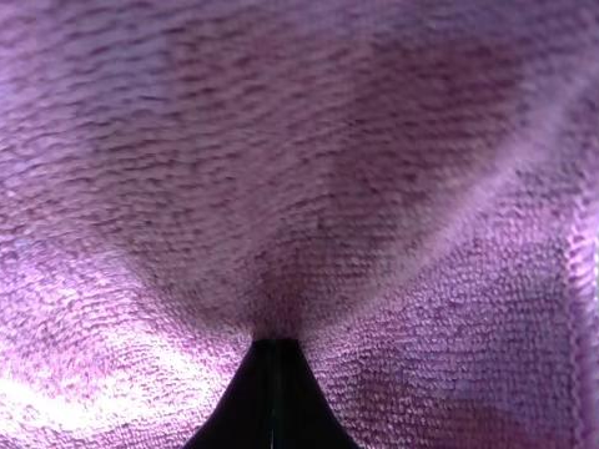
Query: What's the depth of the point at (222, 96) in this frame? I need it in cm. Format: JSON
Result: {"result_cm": 6}
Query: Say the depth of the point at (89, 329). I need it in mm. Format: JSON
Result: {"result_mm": 88}
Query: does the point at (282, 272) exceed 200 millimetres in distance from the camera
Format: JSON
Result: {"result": false}
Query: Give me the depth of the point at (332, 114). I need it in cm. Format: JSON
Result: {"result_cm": 7}
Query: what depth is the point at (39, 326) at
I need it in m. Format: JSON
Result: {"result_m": 0.09}
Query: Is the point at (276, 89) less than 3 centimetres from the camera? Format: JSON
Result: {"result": false}
